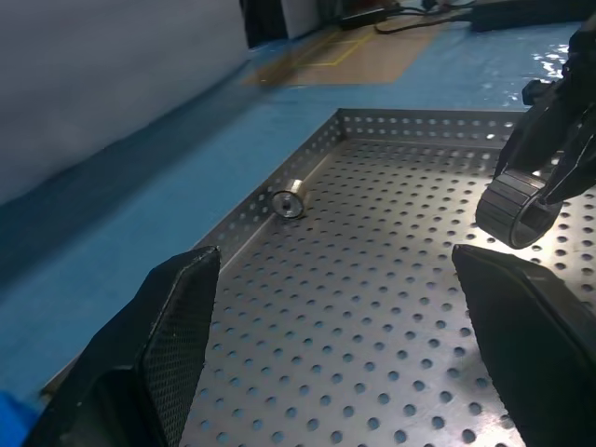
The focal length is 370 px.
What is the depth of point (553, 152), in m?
0.21
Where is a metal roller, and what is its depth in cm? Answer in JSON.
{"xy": [512, 214], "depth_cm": 19.2}
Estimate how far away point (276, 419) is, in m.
0.21
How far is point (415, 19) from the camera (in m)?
0.90
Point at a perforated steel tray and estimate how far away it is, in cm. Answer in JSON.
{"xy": [342, 344], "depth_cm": 24.0}
